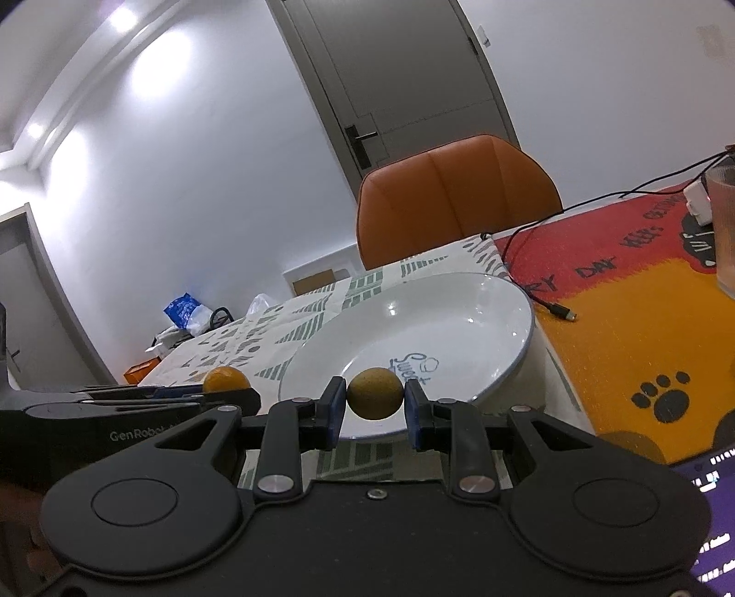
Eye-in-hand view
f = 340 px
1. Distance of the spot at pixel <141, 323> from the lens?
About 84.1 inches.
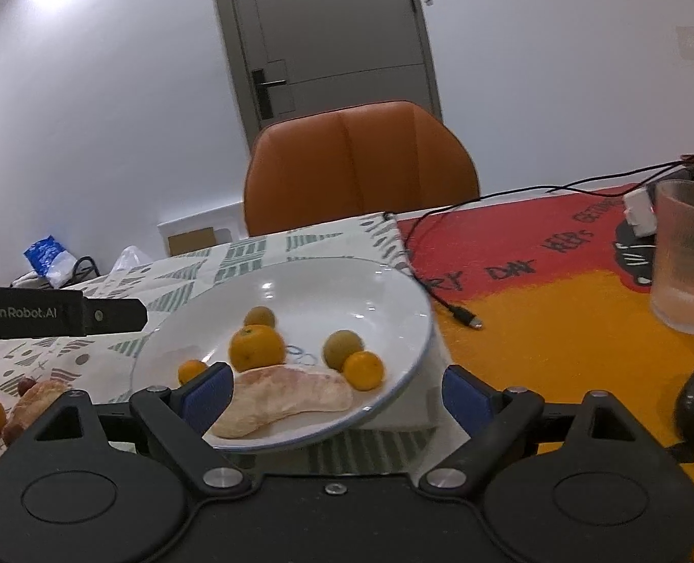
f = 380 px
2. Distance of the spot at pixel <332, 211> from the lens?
About 30.6 inches.
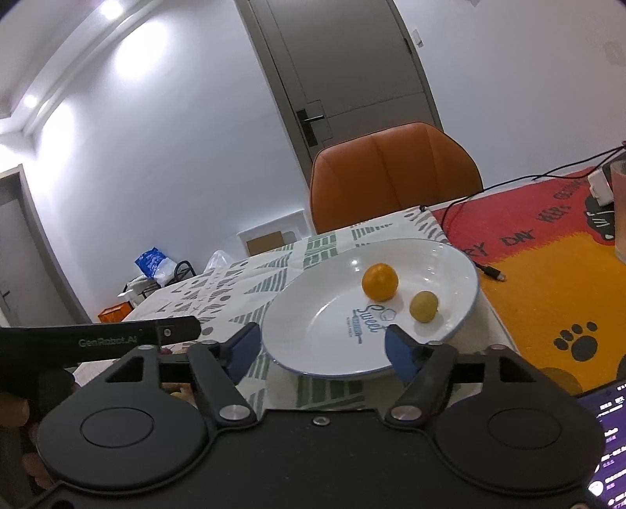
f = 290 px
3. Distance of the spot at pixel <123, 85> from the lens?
About 58.4 inches.
